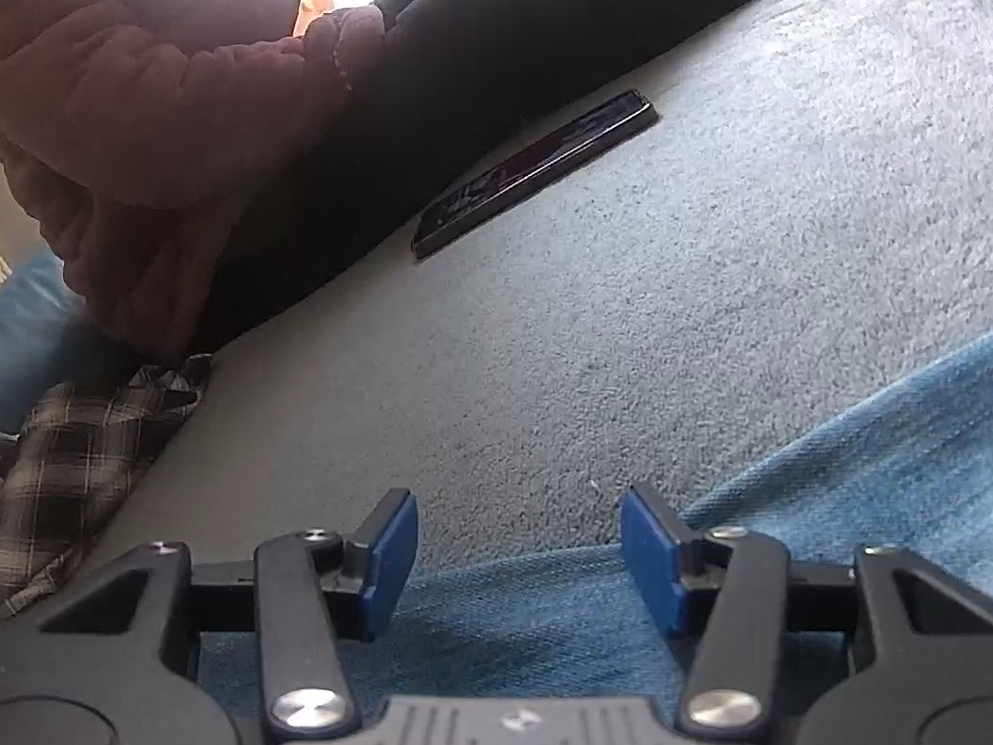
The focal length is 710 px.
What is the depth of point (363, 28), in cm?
49.2
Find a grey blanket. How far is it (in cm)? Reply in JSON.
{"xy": [843, 150], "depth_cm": 23.5}
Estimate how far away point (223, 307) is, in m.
0.520
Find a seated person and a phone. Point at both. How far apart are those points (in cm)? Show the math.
Seated person: at (137, 74), depth ≈ 41.5 cm
Phone: at (532, 173), depth ≈ 38.4 cm
Difference across the image ≈ 28.7 cm
Depth difference = 41.5 − 38.4 = 3.1 cm
Total distance = √(difference across the image² + depth difference²) = √(28.7² + 3.1²) = 28.9 cm
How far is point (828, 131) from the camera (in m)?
0.252
